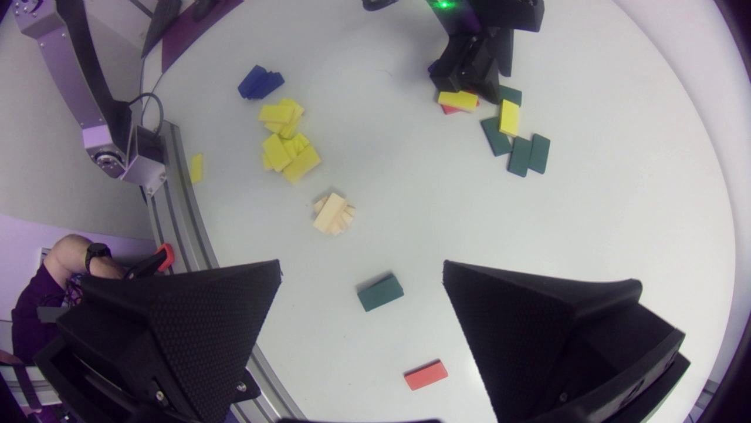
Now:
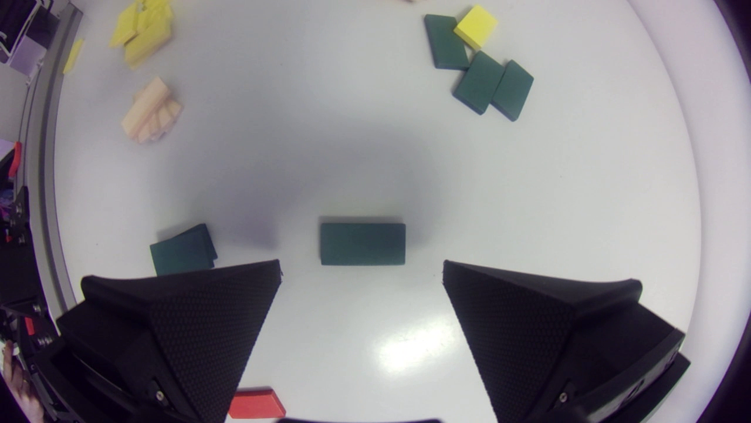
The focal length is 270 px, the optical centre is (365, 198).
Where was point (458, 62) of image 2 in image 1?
[506, 149]
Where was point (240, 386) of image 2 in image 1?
[419, 365]
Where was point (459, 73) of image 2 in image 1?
[507, 155]
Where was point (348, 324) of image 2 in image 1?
hidden
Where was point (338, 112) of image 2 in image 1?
[453, 197]
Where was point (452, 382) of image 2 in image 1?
hidden
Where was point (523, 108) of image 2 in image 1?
[547, 163]
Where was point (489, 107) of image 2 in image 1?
[528, 170]
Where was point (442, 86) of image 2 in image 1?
[499, 166]
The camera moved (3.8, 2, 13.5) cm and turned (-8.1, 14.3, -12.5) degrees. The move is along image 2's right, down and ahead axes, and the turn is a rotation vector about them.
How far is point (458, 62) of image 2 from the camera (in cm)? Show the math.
Match in image 1: (506, 149)
Lens distortion: too large to triangulate
Estimated depth: about 14.1 cm
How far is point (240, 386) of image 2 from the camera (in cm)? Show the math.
Match in image 1: (419, 365)
Lens distortion: too large to triangulate
Estimated depth: about 12.6 cm
